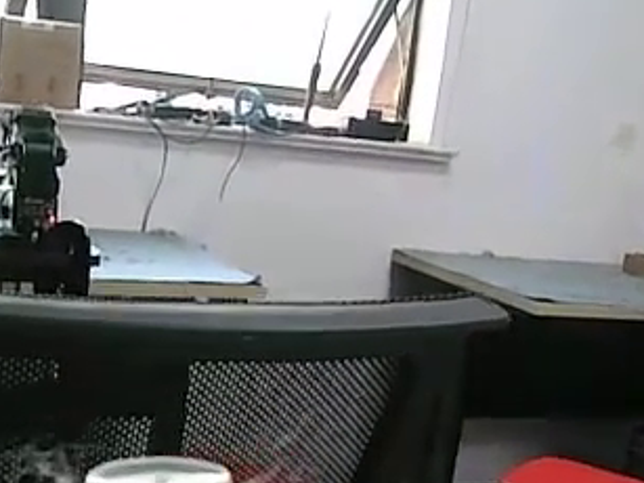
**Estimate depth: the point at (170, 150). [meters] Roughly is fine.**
2.17

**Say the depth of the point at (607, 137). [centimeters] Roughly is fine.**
266

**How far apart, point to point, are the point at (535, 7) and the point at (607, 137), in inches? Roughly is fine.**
16

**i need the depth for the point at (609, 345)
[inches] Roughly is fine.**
101

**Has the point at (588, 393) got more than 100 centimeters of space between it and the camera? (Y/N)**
Y.

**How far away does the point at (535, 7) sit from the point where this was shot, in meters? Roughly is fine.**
2.52

